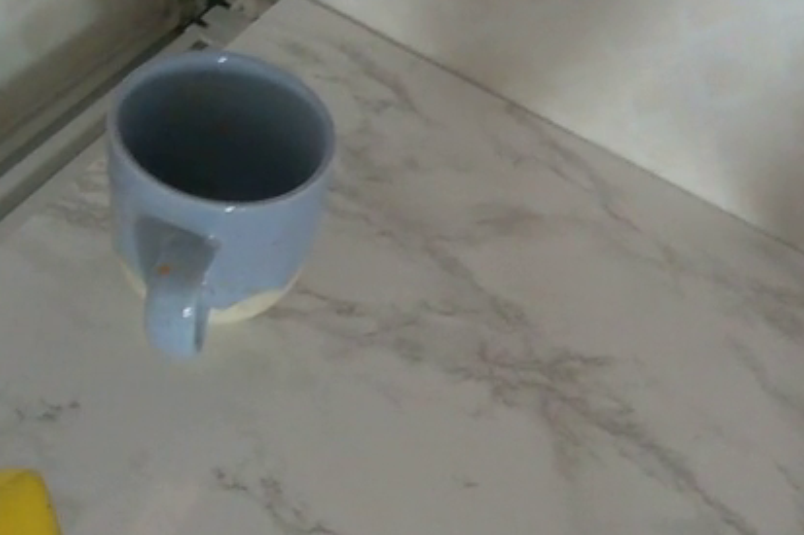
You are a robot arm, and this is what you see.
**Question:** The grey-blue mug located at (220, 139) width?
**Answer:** roughly 8.2 cm

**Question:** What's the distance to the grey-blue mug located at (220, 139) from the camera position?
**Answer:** 33.7 cm from the camera.

